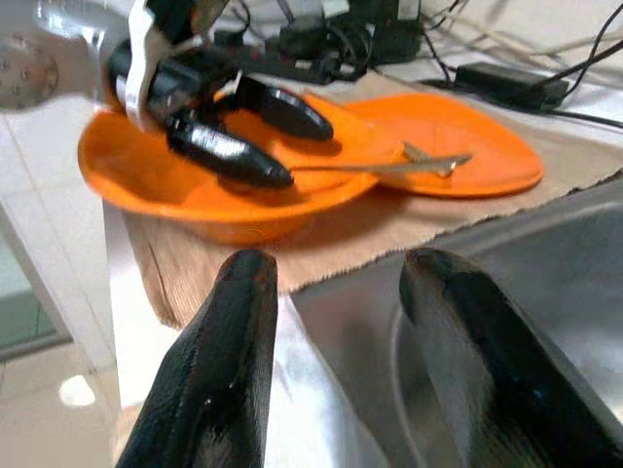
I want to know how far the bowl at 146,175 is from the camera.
Roughly 10.8 inches

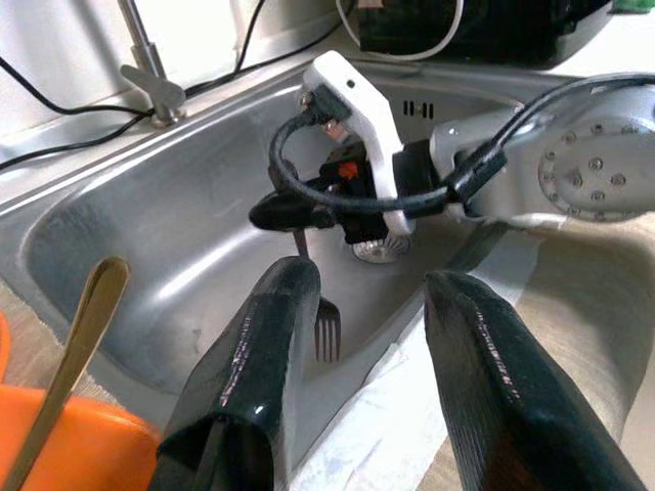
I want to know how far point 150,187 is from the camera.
Roughly 18.3 inches

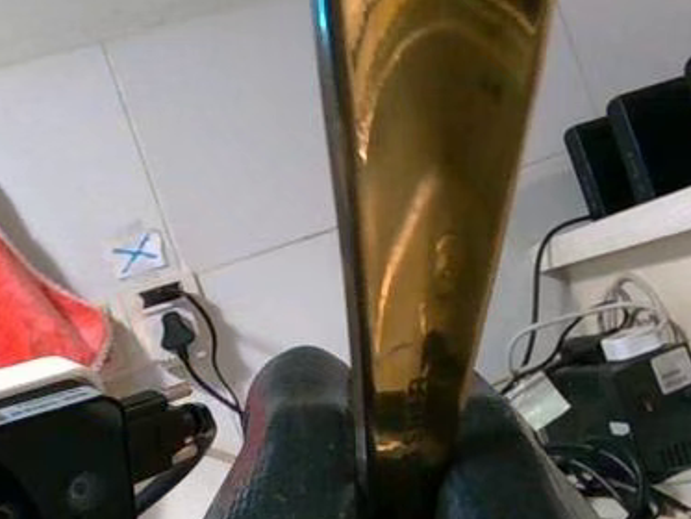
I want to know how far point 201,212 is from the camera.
Roughly 32.3 inches

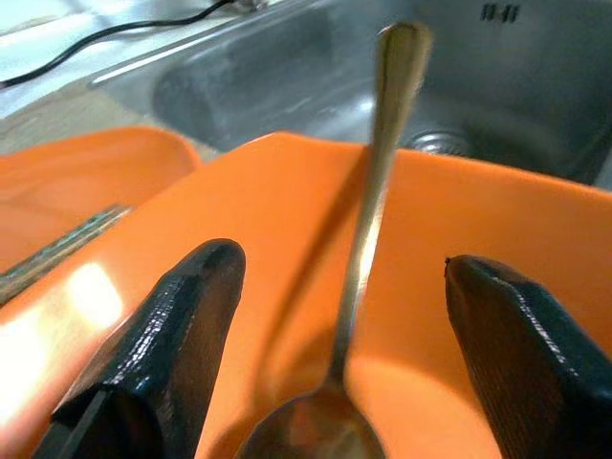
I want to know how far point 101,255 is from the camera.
Roughly 4.6 inches

